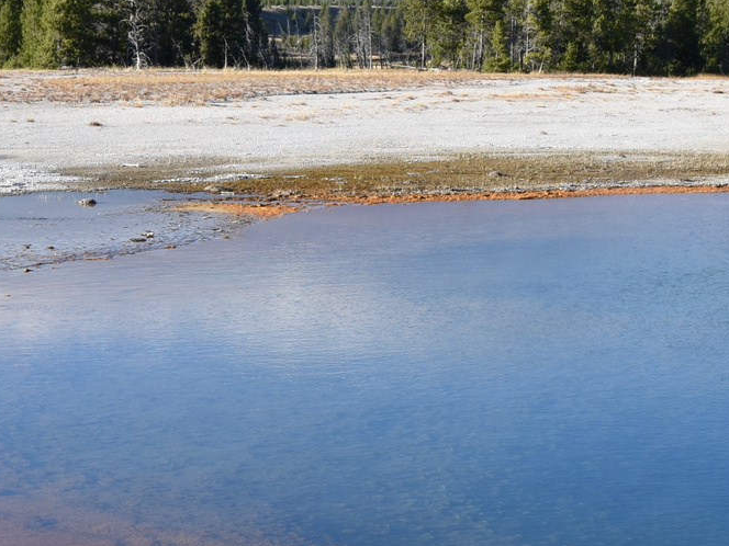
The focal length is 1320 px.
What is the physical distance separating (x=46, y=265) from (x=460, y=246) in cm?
579

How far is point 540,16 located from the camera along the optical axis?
77246 millimetres

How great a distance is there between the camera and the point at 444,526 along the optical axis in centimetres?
846

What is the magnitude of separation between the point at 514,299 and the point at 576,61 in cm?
6392

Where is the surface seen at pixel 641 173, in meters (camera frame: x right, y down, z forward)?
(5.68, -2.03, 26.80)

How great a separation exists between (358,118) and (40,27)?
156ft

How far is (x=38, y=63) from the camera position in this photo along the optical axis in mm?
79442

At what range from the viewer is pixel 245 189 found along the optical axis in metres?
25.3

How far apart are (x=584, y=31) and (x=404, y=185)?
180 feet

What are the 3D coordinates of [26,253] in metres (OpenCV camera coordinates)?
(-4.62, -0.25, 18.59)

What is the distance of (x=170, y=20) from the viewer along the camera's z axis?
268 ft

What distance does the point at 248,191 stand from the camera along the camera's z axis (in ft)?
82.2

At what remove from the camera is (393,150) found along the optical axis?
3123cm

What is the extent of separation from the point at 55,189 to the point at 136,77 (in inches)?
1504

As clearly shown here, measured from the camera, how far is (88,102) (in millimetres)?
46161

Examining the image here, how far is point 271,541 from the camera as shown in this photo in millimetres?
8298

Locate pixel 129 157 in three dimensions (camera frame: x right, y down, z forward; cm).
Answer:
(-525, -258, 3032)
